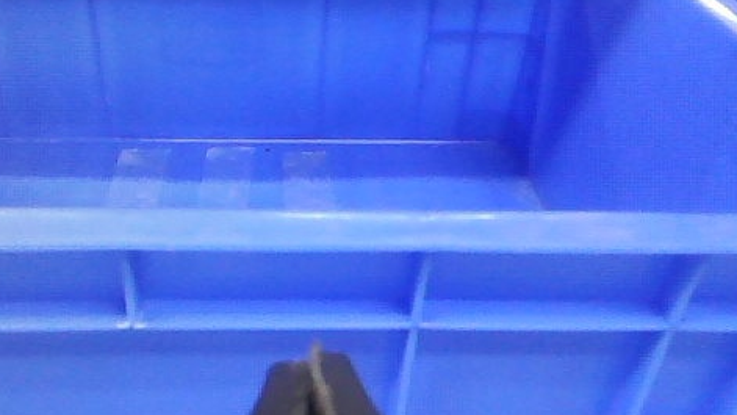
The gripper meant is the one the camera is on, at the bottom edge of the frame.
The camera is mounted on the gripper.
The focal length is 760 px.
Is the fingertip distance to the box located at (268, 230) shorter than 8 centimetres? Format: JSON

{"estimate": true}

